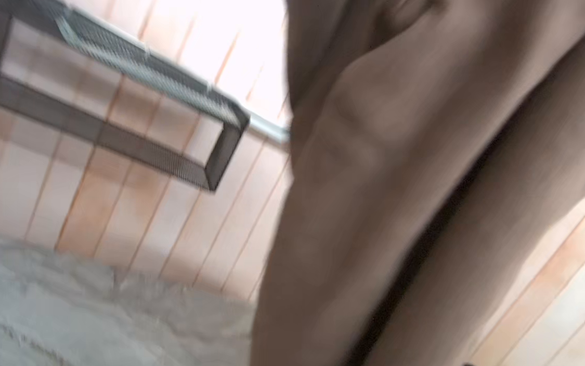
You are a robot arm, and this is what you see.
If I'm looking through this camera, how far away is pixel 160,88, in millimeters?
Around 487 mm
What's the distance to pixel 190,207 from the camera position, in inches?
Around 28.5 in
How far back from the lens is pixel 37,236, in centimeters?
Around 63.4 cm
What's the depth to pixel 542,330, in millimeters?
Around 785 mm
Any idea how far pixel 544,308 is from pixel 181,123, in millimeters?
Around 881 mm
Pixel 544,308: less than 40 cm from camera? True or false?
False
